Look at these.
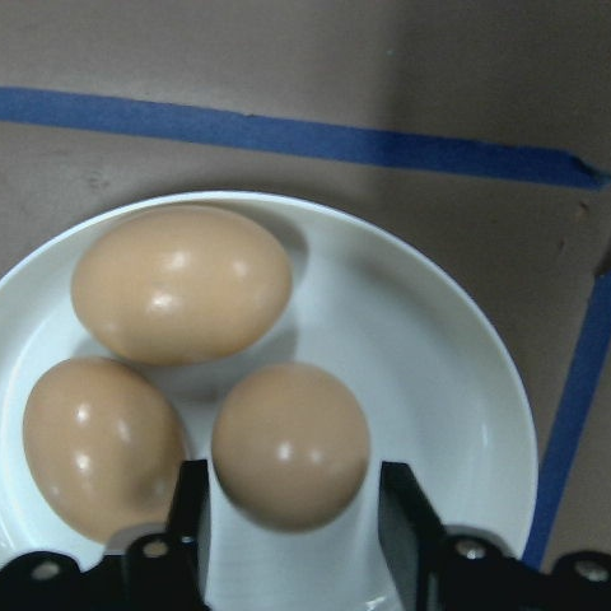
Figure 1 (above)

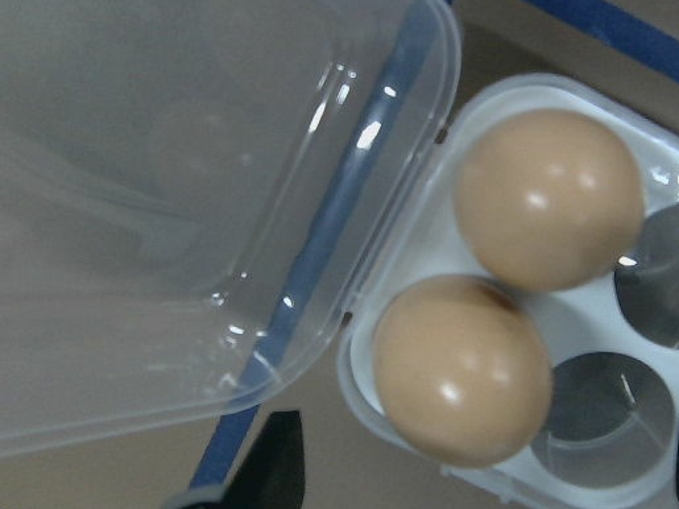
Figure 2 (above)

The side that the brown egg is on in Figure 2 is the right.
